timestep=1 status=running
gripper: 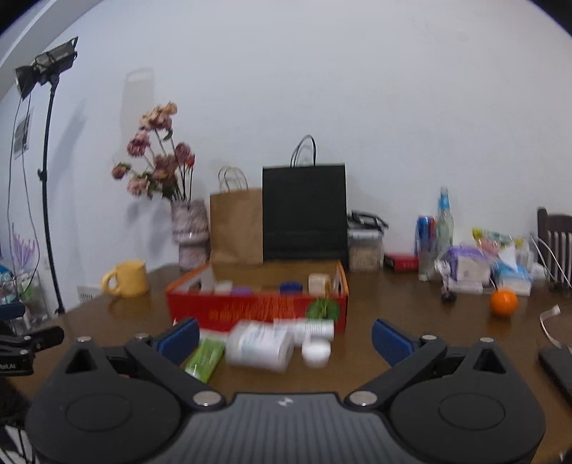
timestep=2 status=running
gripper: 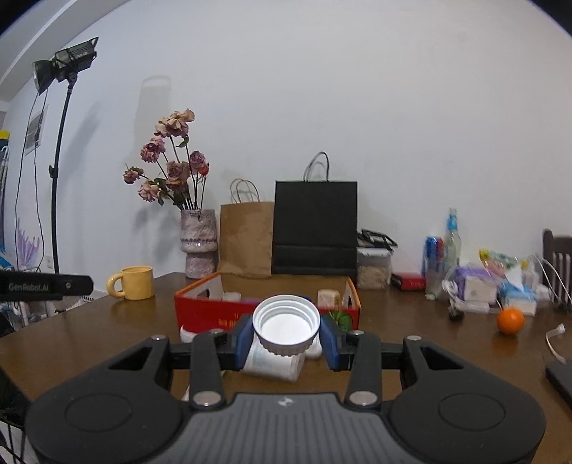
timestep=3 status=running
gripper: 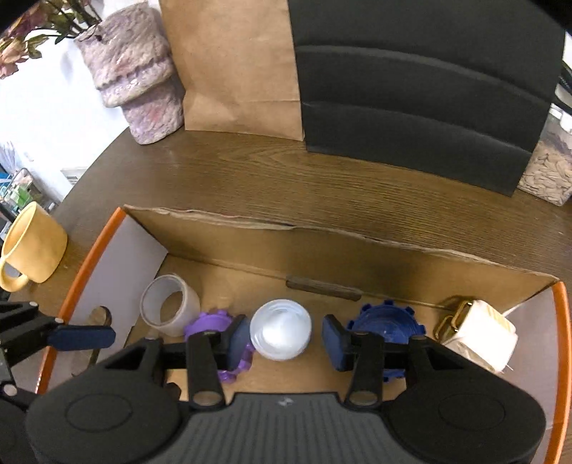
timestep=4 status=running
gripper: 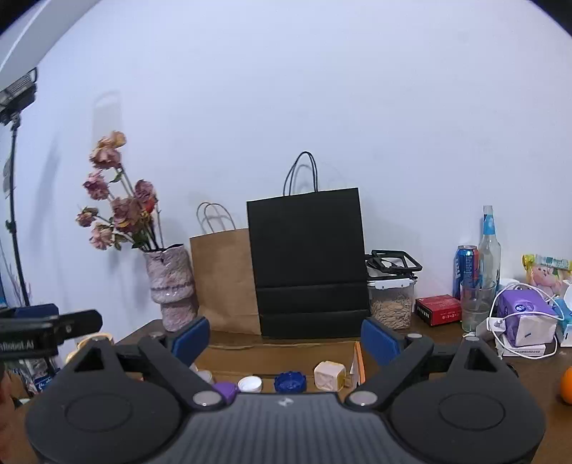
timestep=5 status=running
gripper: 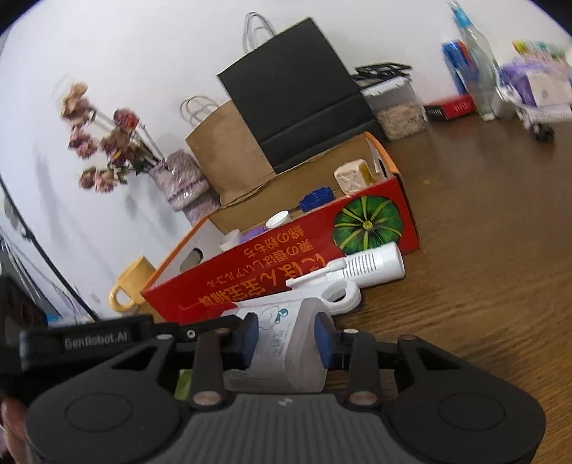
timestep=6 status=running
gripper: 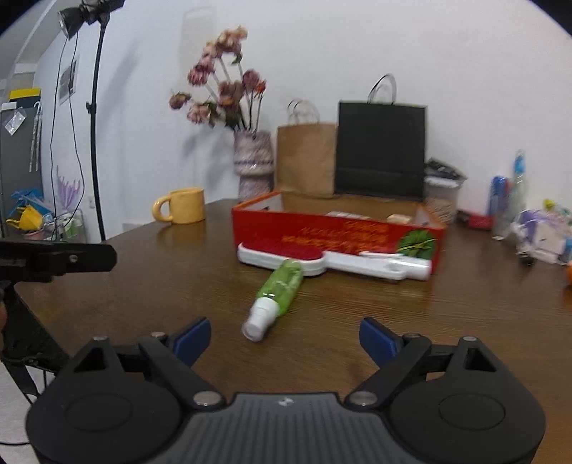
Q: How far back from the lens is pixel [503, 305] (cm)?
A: 26.1
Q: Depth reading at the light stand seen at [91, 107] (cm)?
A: 68.5
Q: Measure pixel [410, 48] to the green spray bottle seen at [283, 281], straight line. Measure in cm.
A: 84.3
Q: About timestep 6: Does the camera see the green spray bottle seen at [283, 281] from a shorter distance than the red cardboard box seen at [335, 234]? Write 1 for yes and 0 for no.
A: 1
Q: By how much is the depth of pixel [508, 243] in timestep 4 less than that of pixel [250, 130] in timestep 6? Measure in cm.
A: 22.3
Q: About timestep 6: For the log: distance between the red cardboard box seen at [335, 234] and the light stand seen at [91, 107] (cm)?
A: 102.7
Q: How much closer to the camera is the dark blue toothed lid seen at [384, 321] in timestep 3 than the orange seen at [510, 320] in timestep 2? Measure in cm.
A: 21.8
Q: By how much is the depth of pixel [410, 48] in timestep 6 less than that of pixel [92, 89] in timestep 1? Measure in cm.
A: 35.9
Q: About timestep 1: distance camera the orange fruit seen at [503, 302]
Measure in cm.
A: 39.2
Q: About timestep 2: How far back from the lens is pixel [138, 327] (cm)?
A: 46.3
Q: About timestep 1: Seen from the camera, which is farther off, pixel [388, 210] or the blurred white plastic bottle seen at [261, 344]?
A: pixel [388, 210]
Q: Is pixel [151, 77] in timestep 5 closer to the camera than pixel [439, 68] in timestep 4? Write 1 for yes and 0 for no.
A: 0
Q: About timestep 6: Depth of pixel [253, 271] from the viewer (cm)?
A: 36.5
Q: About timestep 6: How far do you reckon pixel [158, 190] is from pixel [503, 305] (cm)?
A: 131.8
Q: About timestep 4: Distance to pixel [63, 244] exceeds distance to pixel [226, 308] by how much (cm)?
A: 27.4
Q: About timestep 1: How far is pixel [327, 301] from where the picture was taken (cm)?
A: 42.4
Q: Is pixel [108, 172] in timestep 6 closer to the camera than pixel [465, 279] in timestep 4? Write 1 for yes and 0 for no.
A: 0
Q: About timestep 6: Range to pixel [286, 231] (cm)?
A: 39.9
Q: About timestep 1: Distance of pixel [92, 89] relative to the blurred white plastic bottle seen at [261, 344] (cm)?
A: 157.8
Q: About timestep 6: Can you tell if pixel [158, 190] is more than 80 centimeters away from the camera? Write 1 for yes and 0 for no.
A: 1
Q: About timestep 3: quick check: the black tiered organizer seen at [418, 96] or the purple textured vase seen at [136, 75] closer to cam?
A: black tiered organizer
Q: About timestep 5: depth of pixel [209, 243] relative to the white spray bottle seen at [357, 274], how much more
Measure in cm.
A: 26.9
